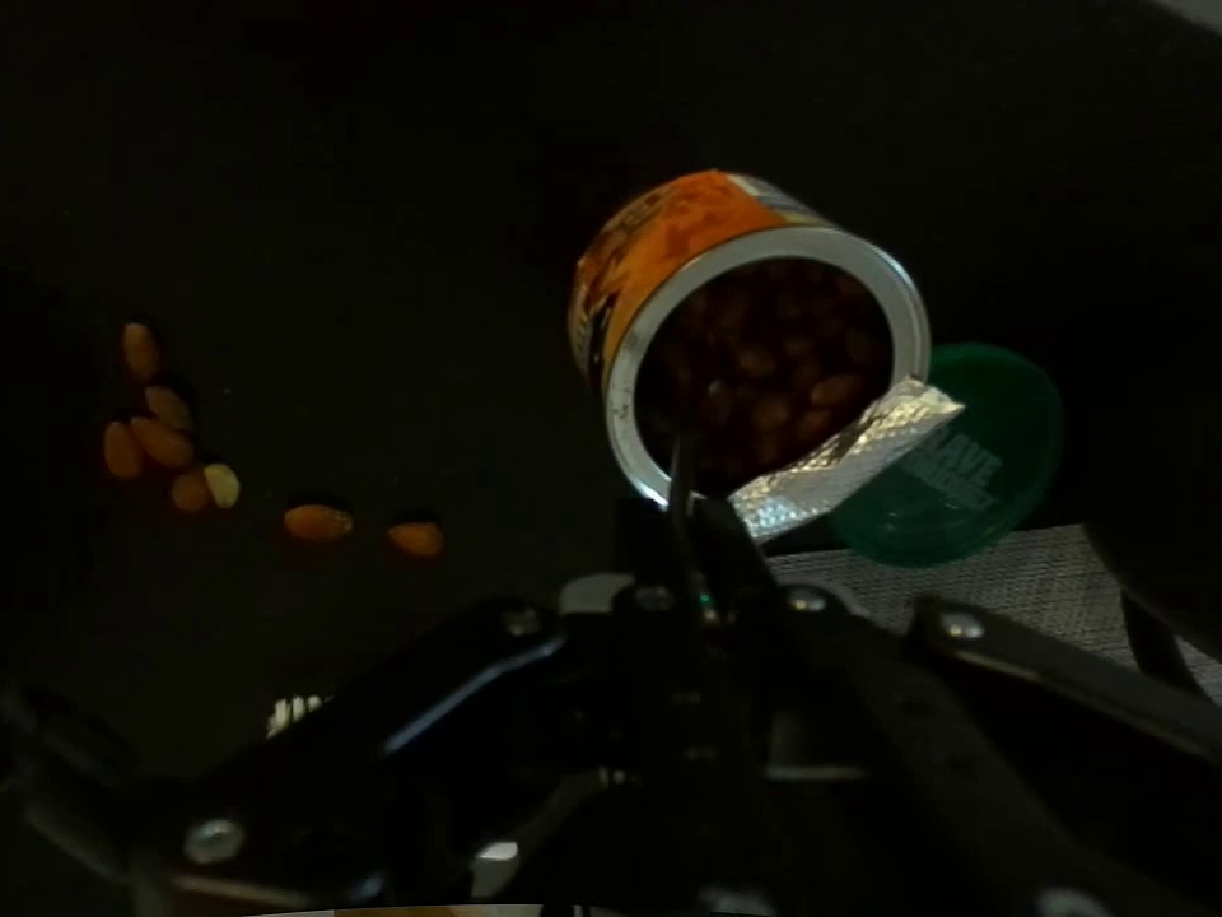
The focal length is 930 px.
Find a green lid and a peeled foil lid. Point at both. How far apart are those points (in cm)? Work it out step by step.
Green lid: pixel (951, 498), depth ≈ 33.3 cm
Peeled foil lid: pixel (793, 494), depth ≈ 20.2 cm
Gap across the image ≈ 9.7 cm
Depth gap = 33.3 - 20.2 = 13.1 cm
Straight-line distance = √(gap across the image² + depth gap²) = √(9.7² + 13.1²) = 16.3 cm
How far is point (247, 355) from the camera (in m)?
0.286
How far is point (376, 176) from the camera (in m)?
0.264
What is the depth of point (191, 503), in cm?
30.8
